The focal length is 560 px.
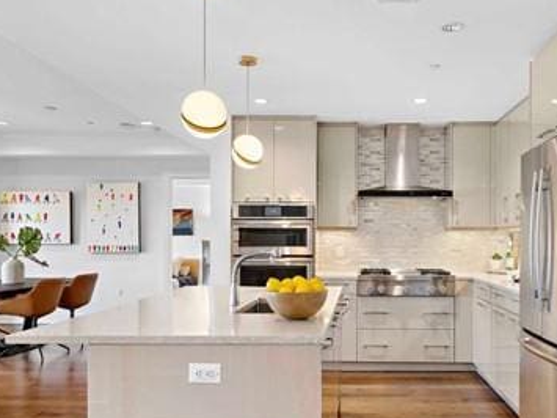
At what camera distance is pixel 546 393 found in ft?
9.20

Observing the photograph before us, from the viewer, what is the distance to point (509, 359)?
3784mm

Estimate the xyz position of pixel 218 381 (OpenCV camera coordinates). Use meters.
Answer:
(-0.20, 0.59, 1.93)

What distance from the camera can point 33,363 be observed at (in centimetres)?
579

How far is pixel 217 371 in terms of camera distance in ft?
6.35

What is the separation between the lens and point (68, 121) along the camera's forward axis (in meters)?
7.36

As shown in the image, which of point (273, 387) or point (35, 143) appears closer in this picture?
point (273, 387)

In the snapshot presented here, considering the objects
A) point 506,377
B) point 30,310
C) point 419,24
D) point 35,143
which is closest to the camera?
point 419,24

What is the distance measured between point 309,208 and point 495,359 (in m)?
2.17

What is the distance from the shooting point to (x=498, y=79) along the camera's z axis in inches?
161

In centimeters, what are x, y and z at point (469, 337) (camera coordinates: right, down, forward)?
(176, 118, 496)

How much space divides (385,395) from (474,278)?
1.37 meters

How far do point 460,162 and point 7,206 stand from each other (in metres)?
6.57

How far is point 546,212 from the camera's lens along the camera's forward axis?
9.34 ft

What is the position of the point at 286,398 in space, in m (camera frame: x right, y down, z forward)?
(0.03, 0.65, 1.90)

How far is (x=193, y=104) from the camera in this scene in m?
2.85

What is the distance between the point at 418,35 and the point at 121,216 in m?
6.08

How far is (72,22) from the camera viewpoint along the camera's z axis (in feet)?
11.1

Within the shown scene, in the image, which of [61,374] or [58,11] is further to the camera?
[61,374]

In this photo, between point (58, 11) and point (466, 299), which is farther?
point (466, 299)

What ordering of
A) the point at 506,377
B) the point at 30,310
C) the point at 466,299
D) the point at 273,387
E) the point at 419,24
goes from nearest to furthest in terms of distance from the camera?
the point at 273,387 < the point at 419,24 < the point at 506,377 < the point at 466,299 < the point at 30,310

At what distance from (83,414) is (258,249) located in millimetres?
2082

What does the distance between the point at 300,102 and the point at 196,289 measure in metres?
2.06
